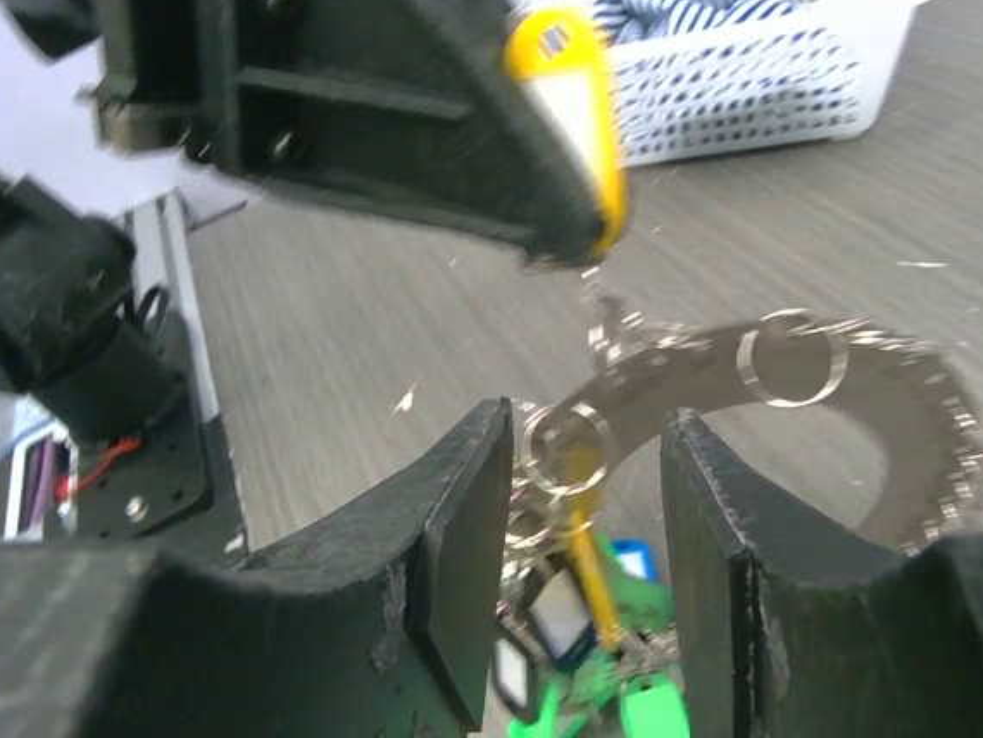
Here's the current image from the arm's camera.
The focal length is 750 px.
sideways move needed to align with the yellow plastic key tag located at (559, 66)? 4 millimetres left
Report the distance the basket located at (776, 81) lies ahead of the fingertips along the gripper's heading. 328 millimetres
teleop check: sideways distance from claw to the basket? 114 millimetres right
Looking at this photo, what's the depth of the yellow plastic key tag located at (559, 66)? 142 millimetres
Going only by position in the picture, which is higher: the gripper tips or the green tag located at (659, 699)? the gripper tips
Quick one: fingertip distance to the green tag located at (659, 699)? 159 millimetres
